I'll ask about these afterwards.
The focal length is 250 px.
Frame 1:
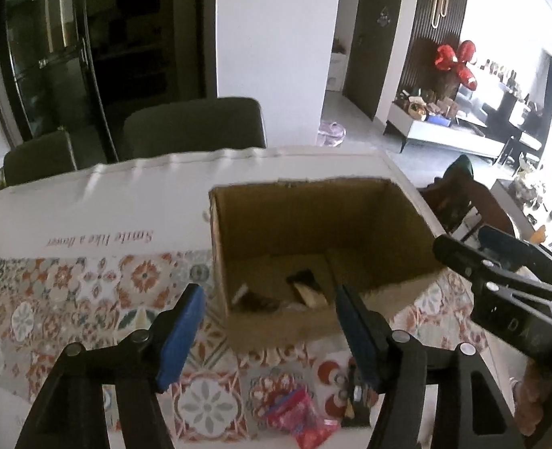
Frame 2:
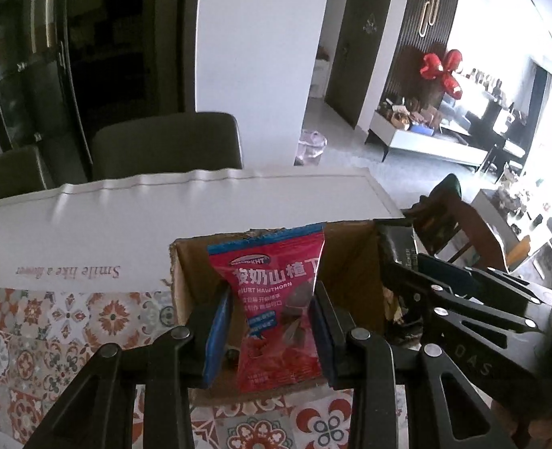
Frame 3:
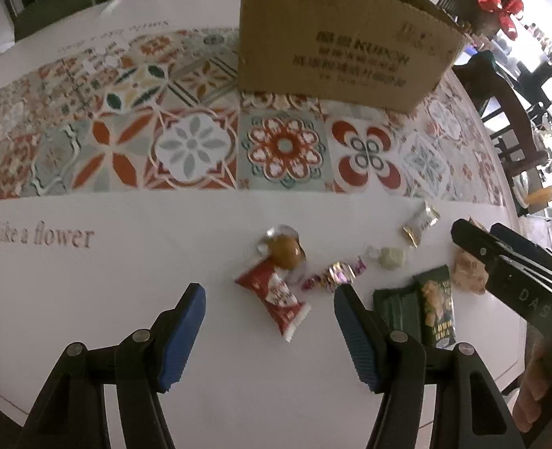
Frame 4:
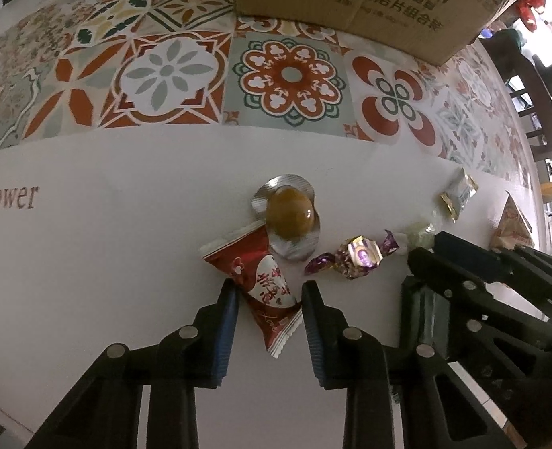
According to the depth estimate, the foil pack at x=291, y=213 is 12 cm from the camera.
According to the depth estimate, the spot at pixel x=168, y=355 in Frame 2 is 6 cm from the camera.
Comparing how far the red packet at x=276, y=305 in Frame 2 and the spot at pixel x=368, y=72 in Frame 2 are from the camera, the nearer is the red packet at x=276, y=305 in Frame 2.
